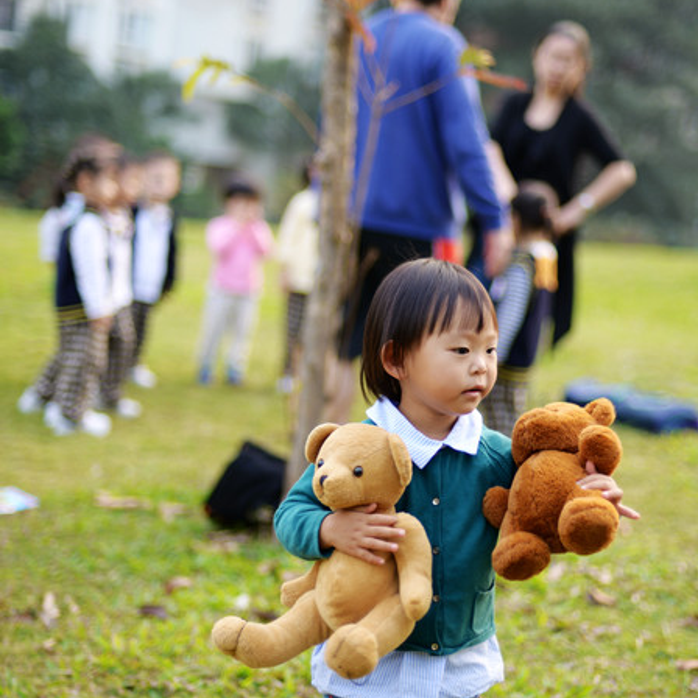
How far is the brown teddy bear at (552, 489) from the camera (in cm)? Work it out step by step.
Endpoints: (539, 407), (539, 573)
Real size: about 31.5 cm
Apparent size = 573 - 407 = 166 px
Focal length: about 1060 px
Depth = focal length * real size / apparent size = 1060 * 31.5 / 166 = 201.1 cm
